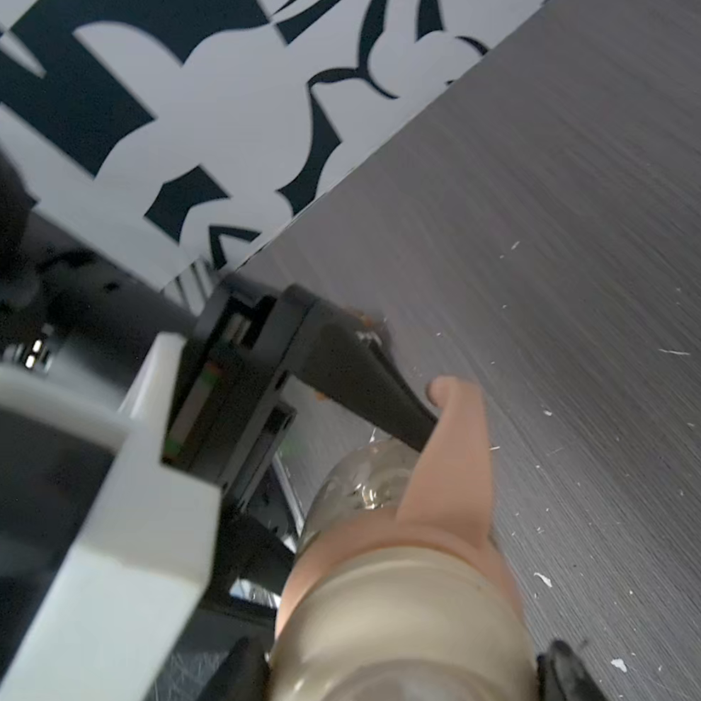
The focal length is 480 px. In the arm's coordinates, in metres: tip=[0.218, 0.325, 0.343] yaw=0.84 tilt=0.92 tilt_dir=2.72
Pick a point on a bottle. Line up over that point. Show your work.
Bottle: pixel (403, 670)
Spot straight below the gripper: (421, 664)
Offset right in the picture ≈ 0.001 m
Offset up in the picture ≈ -0.001 m
Picture right, in the arm's axes = (cos(yaw), sin(yaw)) = (cos(0.84), sin(0.84)) = (0.667, 0.745)
Picture up, in the arm's axes = (-sin(yaw), cos(yaw)) = (-0.745, 0.667)
Move = offset right × picture right + offset up × picture up = 0.001 × (0.667, 0.745) + (-0.001) × (-0.745, 0.667) = (0.001, 0.000) m
New position = tip + move = (0.218, 0.325) + (0.001, 0.000) = (0.219, 0.325) m
Length of the move = √(0.001² + 0.000²) = 0.001 m
Lined up to begin with (within 0.02 m)? 0.001 < 0.02, so yes
